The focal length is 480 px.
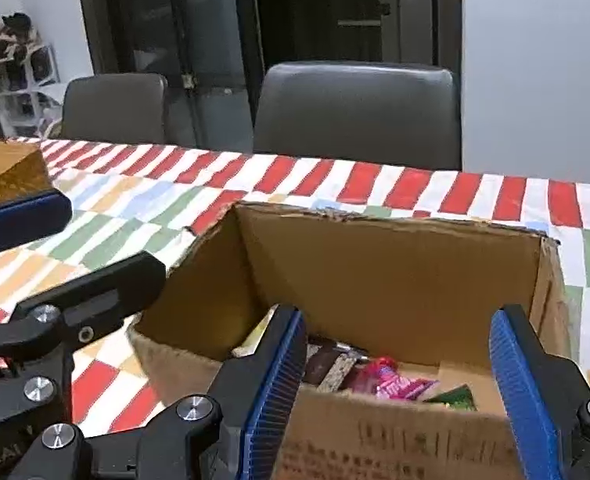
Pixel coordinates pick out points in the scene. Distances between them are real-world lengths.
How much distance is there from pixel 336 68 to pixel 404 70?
0.403 feet

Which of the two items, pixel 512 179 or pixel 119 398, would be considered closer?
pixel 119 398

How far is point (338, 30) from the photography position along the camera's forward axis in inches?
130.64

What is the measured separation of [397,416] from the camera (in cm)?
19.9

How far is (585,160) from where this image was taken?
1238mm

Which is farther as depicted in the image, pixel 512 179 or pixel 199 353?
pixel 512 179

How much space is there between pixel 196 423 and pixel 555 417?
6.5 centimetres

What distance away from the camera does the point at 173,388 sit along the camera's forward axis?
266 millimetres

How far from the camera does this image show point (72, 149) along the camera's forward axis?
3.085ft

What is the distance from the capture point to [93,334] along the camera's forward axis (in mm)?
125

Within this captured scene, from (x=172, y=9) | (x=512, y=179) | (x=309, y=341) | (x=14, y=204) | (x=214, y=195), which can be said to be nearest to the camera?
(x=14, y=204)

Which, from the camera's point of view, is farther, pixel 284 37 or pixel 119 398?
pixel 284 37

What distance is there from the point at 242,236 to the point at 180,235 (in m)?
0.266

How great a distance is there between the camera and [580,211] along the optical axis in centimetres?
52.5

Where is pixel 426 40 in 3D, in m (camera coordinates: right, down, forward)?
(0.397, -0.625, 1.380)

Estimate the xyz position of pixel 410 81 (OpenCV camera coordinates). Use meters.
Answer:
(0.185, -0.259, 0.744)

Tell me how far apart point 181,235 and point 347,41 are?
3116 millimetres

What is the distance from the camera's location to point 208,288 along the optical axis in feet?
1.110

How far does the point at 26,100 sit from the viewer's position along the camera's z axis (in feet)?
6.440

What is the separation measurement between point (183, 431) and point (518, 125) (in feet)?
4.662

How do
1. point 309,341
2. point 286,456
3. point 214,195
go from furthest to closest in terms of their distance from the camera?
1. point 214,195
2. point 309,341
3. point 286,456

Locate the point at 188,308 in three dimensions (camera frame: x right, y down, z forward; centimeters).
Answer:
(-7.2, 4.6, 31.6)

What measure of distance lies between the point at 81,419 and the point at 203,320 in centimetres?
18.3
